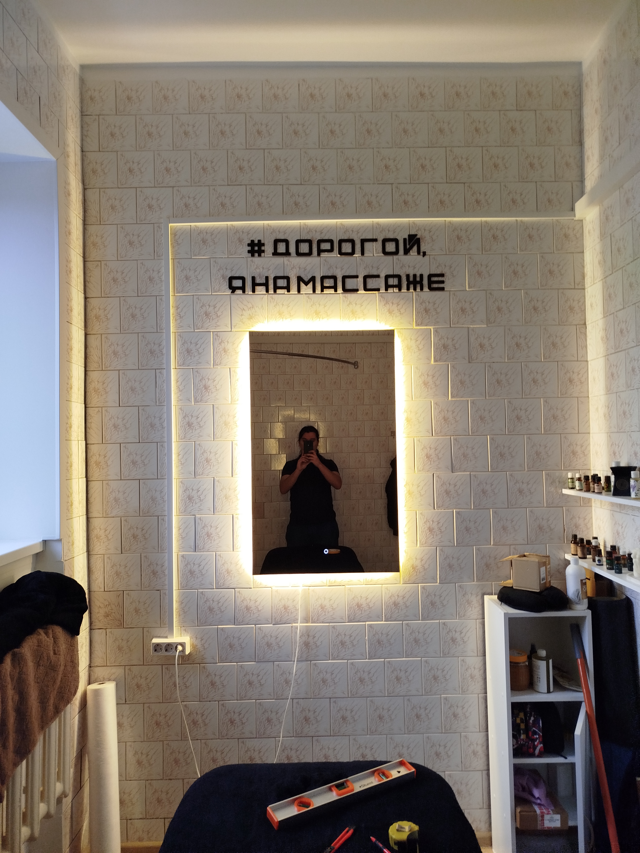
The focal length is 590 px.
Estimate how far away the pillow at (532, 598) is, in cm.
230.4
